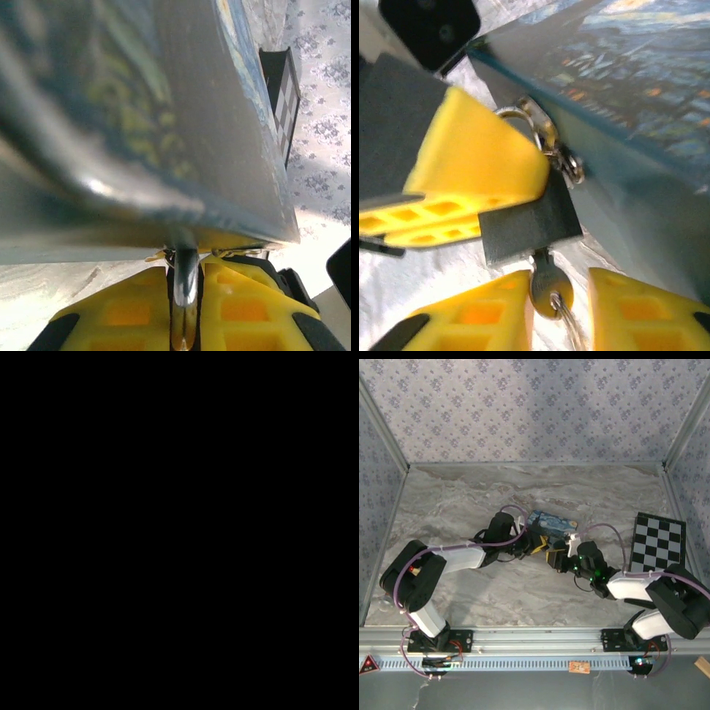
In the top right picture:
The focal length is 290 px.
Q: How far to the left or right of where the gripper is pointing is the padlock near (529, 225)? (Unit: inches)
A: Left: 0.4 inches
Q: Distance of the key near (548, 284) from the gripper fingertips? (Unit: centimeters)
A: 1.0 centimeters
